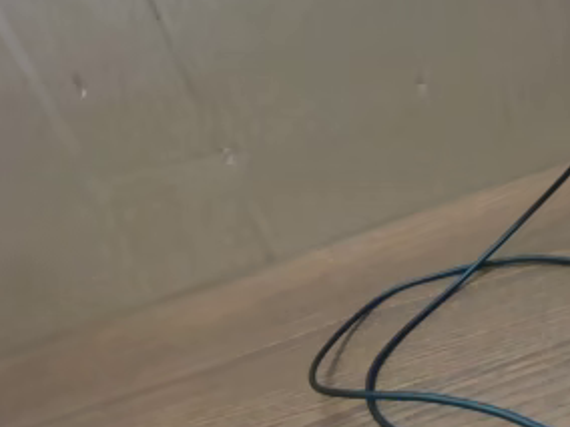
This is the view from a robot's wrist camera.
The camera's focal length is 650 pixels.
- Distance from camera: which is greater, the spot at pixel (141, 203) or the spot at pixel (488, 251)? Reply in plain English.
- Looks like the spot at pixel (141, 203).
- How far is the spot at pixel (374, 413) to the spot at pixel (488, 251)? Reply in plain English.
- Best guess: 0.159 meters.
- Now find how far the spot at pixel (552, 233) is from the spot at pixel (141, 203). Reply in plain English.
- They're about 0.390 meters apart.
